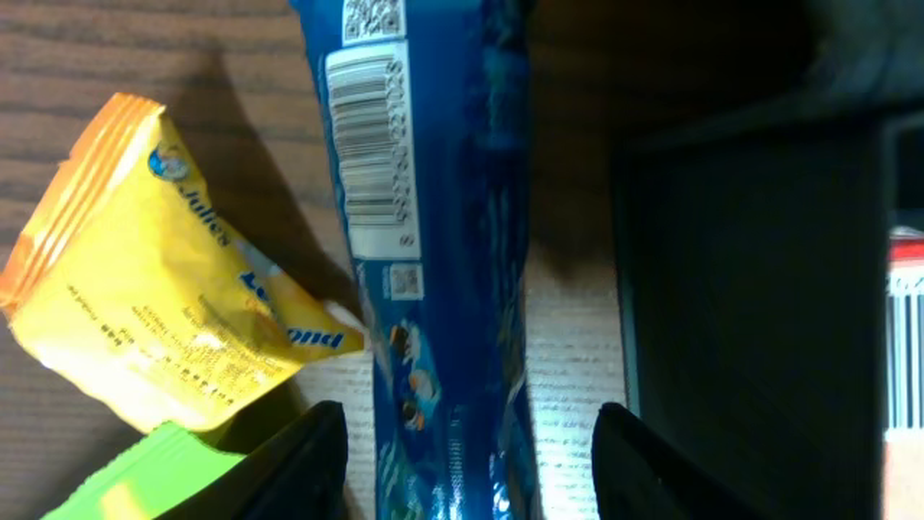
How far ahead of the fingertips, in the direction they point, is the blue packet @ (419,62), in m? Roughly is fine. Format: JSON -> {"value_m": 0.01}
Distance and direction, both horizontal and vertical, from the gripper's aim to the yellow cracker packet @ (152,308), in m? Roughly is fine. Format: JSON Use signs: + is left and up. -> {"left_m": 0.06, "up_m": 0.02}
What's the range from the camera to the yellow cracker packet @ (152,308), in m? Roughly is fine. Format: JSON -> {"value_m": 0.09}
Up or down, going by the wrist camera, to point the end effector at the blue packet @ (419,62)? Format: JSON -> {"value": "up"}
